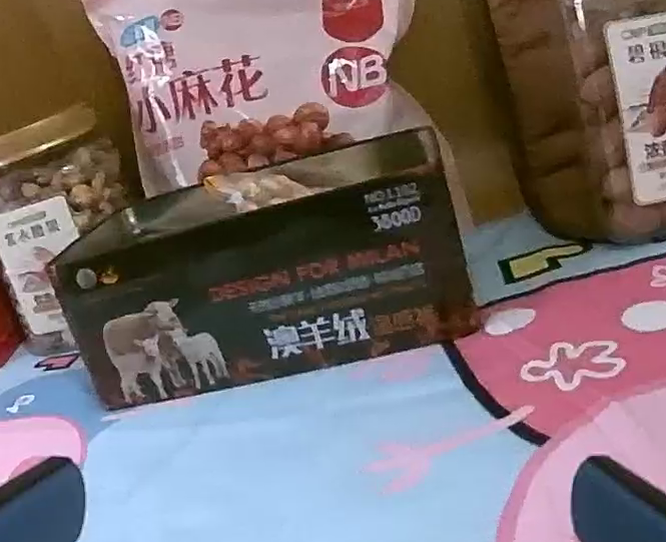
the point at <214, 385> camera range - 0.371 m
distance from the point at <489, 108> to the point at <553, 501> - 0.360 m
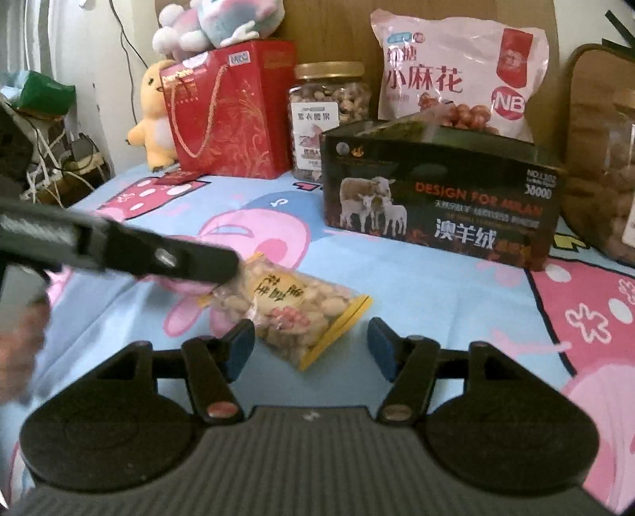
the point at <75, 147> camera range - 0.531 m
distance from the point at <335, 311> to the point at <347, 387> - 0.042 m
